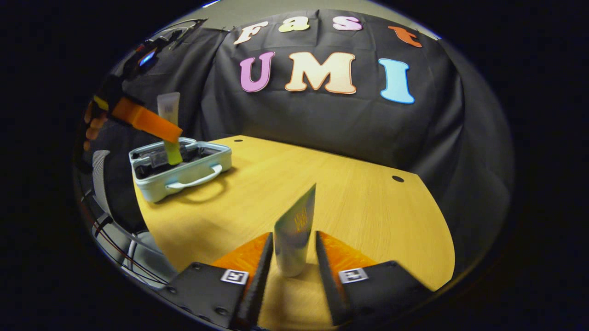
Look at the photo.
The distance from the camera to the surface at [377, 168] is 0.596 metres.
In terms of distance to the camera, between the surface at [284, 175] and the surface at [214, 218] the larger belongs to the surface at [284, 175].
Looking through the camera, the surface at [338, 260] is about 0.085 metres away.
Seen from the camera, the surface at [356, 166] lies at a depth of 0.602 metres.
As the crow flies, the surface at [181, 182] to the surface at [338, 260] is 0.389 metres.
